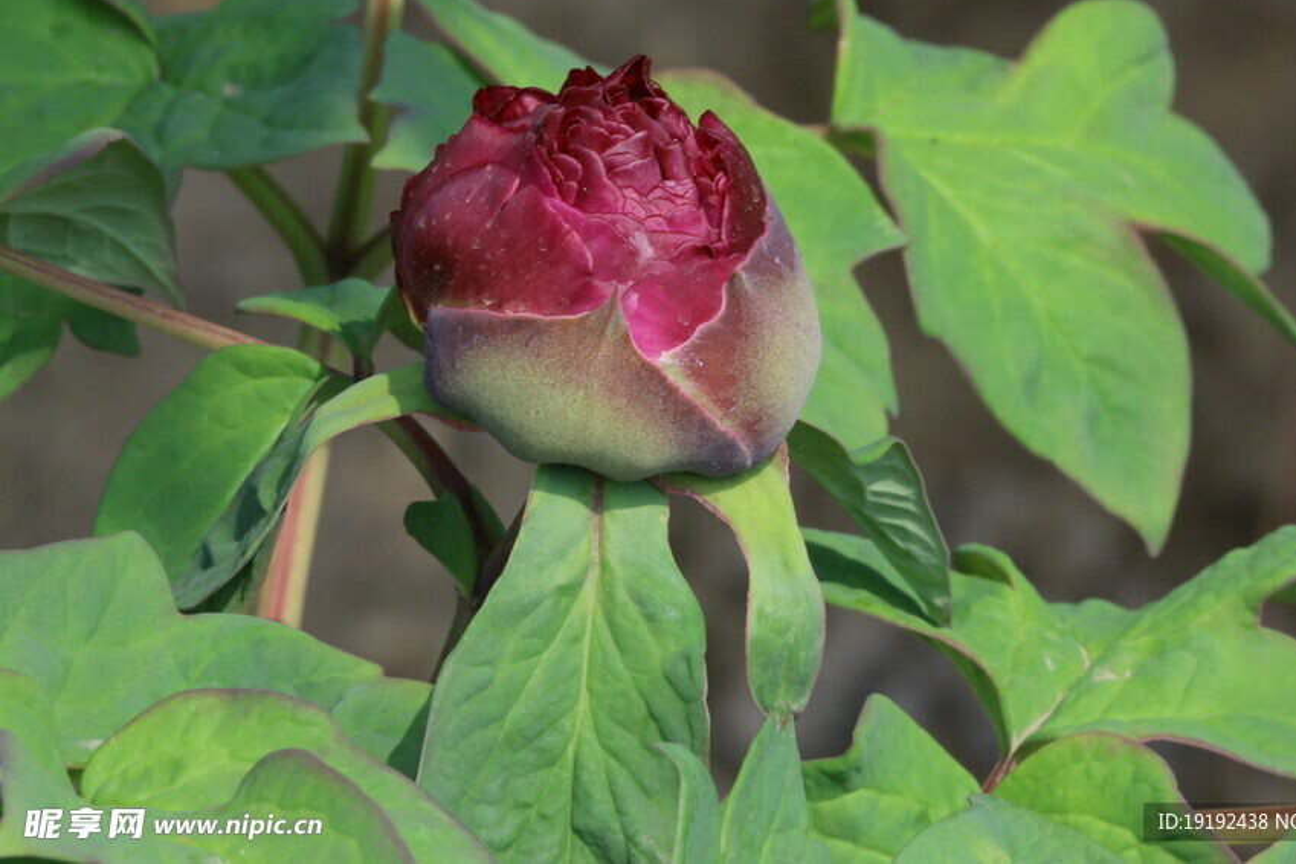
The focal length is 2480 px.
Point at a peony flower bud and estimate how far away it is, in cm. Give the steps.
Pixel: (606, 283)
Endpoints: (448, 142), (785, 432)
Size in pixels = √((785 − 448)² + (432 − 142)²) = 445 px
True size ≈ 5.5 cm
Distance = focal length × true size / size in pixels = 2480 × 5.5 / 445 = 30.7 cm
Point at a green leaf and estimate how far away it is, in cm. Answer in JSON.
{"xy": [1147, 652], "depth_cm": 38.6}
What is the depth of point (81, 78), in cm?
41.9
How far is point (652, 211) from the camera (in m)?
0.309
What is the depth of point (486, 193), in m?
0.310
